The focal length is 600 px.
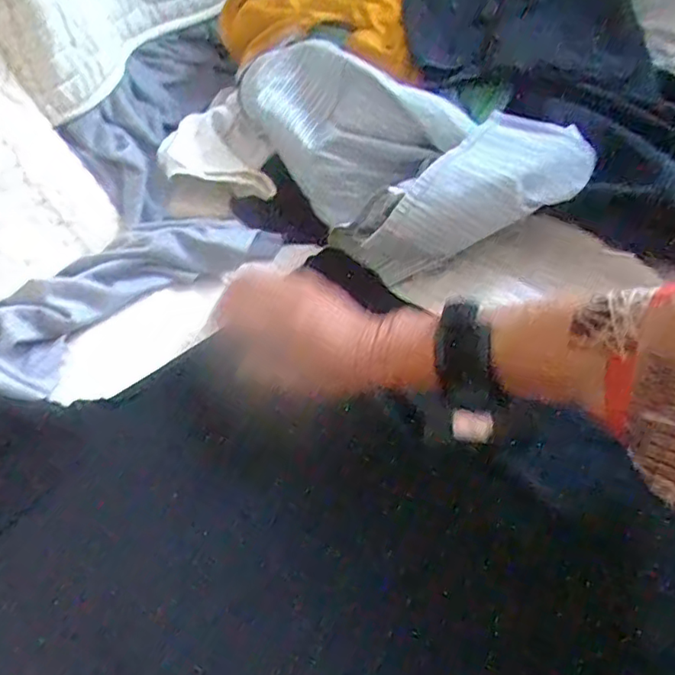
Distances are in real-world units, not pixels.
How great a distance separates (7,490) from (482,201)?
415mm

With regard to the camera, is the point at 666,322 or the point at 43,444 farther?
the point at 43,444

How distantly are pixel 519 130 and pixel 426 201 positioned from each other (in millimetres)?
114

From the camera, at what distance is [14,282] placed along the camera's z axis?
52.6 cm

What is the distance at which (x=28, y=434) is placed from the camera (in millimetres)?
406

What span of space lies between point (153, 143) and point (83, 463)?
36.8 cm

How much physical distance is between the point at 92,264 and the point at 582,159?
1.435ft

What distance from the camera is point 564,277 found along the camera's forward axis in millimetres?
535

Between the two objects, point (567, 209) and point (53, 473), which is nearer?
point (53, 473)

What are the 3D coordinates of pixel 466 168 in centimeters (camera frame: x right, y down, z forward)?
(10.7, -14.1, 49.7)

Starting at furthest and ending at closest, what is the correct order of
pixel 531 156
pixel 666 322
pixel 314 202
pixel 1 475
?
pixel 314 202 > pixel 531 156 > pixel 1 475 > pixel 666 322

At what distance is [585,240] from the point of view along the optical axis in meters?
0.539

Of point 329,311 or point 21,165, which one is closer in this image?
point 329,311

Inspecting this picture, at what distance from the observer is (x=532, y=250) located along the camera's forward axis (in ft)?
1.702

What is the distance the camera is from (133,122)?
2.061ft

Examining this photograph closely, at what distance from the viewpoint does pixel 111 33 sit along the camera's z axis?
62.0cm

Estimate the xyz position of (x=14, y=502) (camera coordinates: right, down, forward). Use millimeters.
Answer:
(-211, 108, 390)

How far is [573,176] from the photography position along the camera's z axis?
527mm

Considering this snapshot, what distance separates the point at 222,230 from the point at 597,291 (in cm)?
34.1

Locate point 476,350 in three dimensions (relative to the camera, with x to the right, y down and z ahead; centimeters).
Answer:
(8.9, 0.8, 38.3)

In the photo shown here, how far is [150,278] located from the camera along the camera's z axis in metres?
0.500

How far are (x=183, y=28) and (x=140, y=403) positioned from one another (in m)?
0.526

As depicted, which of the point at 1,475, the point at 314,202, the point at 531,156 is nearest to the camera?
the point at 1,475
